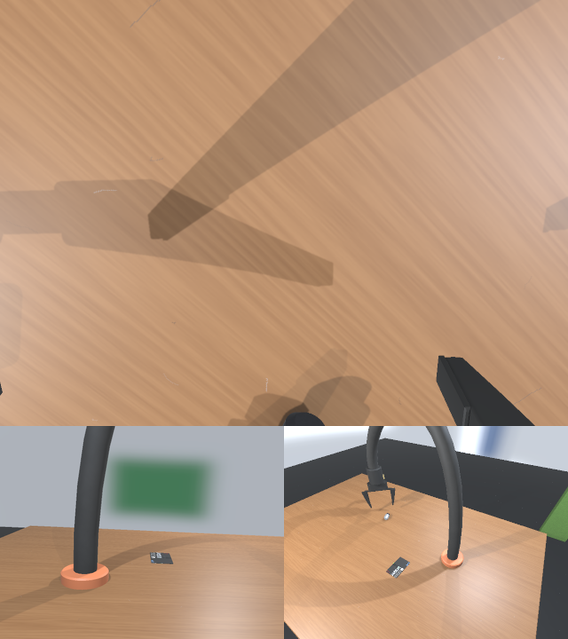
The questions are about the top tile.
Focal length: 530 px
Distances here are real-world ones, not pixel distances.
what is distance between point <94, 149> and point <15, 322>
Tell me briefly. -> The 3D distance between point <94, 149> and point <15, 322> comes to 6.5 cm.
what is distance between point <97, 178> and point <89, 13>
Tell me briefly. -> The 3D distance between point <97, 178> and point <89, 13> comes to 4.5 cm.
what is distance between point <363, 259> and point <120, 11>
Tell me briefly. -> The 3D distance between point <363, 259> and point <120, 11> comes to 10.0 cm.
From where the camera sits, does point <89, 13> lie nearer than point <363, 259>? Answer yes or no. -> Yes.
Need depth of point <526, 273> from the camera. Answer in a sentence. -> From where the picture was taken, point <526, 273> is about 16.8 cm away.
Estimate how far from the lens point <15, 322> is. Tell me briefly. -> Along the camera's viewing axis, point <15, 322> is 17.0 cm out.
